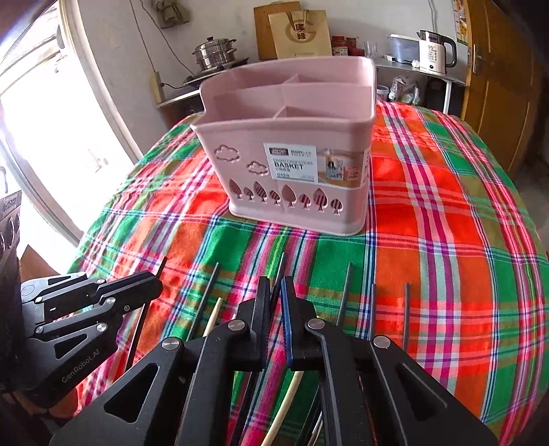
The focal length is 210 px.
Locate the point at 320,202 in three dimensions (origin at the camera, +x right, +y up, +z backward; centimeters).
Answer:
(4.0, 2.3, -17.3)

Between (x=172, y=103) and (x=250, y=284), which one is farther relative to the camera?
(x=172, y=103)

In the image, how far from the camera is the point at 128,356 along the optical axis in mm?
146

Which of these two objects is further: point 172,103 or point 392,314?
point 172,103

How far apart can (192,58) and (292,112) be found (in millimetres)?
1697

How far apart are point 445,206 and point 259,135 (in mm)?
206

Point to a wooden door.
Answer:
(498, 86)

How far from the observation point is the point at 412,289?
13.8 centimetres

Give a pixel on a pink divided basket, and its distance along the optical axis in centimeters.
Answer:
(292, 192), 17.6 centimeters

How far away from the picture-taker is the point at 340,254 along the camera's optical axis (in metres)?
0.172

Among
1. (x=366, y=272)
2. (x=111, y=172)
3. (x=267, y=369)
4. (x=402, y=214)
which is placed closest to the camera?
(x=267, y=369)

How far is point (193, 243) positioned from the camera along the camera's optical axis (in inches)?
8.46

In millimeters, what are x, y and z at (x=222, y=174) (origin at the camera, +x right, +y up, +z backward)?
(-47, 52, -191)

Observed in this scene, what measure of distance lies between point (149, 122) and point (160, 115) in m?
0.104

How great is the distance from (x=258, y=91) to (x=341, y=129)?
8.8cm

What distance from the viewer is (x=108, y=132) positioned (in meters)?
0.907

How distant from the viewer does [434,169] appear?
21.1 centimetres

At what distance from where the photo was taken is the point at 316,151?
0.132m

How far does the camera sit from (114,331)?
0.290 feet
